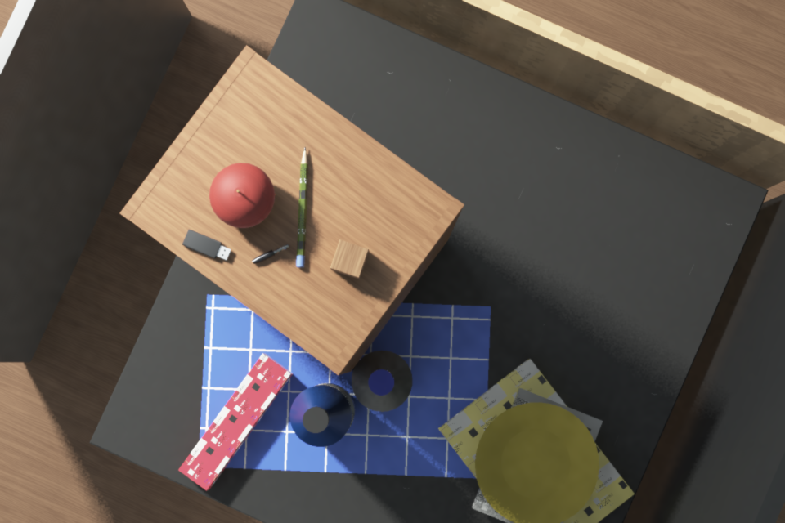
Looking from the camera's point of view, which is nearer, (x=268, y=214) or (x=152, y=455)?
(x=268, y=214)

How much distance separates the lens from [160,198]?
1.53 metres

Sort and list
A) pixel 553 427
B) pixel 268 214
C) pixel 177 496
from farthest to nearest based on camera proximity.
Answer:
pixel 177 496 > pixel 553 427 > pixel 268 214

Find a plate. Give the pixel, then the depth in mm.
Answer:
(536, 463), 1918 mm

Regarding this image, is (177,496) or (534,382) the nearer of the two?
(534,382)

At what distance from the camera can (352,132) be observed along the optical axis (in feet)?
5.04

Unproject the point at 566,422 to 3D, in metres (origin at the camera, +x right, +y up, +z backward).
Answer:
(0.230, -0.213, -1.910)

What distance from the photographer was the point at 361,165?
5.037 ft

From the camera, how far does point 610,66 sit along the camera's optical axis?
1.79 metres

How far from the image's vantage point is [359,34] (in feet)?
6.59

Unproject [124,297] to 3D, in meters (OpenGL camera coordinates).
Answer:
(-0.503, -0.067, -2.713)

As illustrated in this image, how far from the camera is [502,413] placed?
190.4 centimetres

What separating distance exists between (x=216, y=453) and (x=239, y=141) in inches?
21.91

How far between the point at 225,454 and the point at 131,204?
514 millimetres

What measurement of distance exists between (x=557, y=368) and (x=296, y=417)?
15.97 inches

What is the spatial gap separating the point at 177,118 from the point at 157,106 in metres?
0.04

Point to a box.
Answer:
[235, 422]

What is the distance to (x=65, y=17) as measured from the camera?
2.03 m

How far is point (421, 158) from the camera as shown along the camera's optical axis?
78.62 inches
